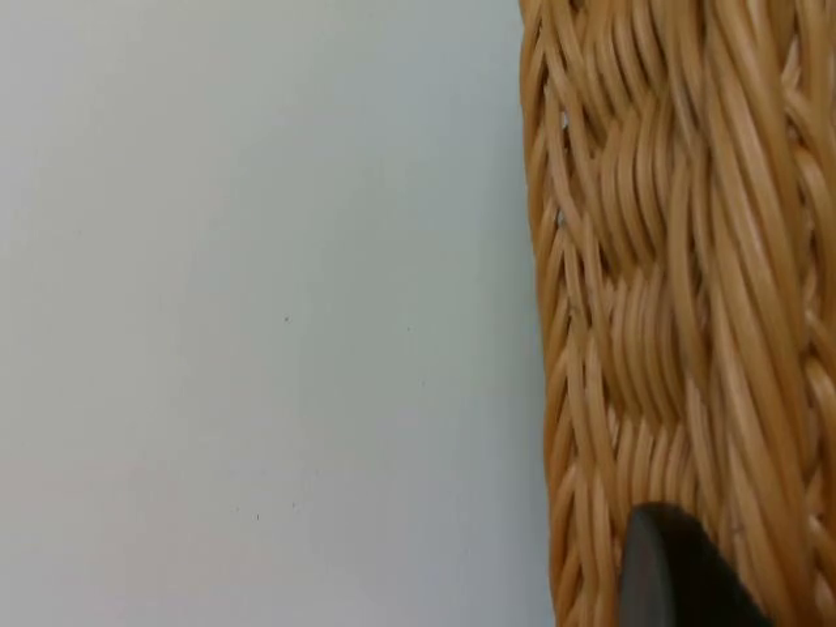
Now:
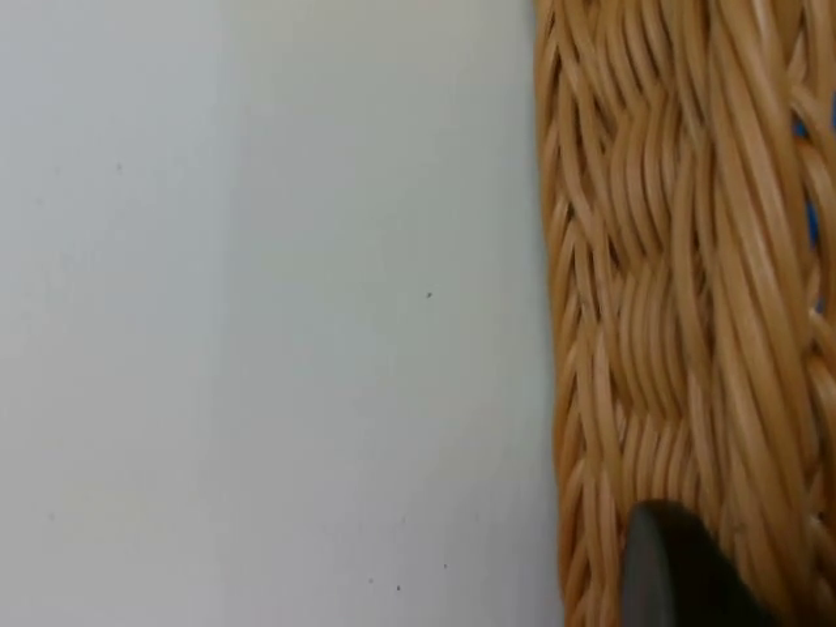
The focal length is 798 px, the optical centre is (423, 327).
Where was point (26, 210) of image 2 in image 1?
[11, 246]
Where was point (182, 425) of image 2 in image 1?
[108, 389]
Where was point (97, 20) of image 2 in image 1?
[62, 128]
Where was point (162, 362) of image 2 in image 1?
[97, 347]
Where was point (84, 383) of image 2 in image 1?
[43, 358]
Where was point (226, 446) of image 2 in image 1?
[139, 405]
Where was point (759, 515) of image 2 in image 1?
moved
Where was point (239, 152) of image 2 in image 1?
[155, 212]
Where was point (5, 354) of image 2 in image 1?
out of view
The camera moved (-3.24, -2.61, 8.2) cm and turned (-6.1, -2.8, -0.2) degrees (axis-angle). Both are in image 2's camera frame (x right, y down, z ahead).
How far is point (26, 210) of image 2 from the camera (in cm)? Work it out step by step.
In image 1: (11, 246)
Lens distortion: small
Corrected for the turn = (11, 246) rotated by (6.1, 2.8, 0.2) degrees = (53, 160)
Disparity in y = 160 - 210 = -50 px
Pixels from centre = 160 - 327 = -167 px
Depth = (focal length * move down - pixels from centre * move ahead) / disparity = (798 * (-2.61) - (-167) * 8.2) / (-50) = (-2082.78 - (-1369.4)) / (-50) = -713.38 / (-50) = 14.3 cm
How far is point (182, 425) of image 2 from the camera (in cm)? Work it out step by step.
In image 1: (108, 389)
Lens distortion: small
Corrected for the turn = (108, 389) rotated by (6.1, 2.8, 0.2) degrees = (153, 303)
Disparity in y = 303 - 425 = -122 px
Pixels from centre = 303 - 327 = -24 px
Depth = (focal length * move down - pixels from centre * move ahead) / disparity = (798 * (-2.61) - (-24) * 8.2) / (-122) = (-2082.78 - (-196.8)) / (-122) = -1885.98 / (-122) = 15.5 cm
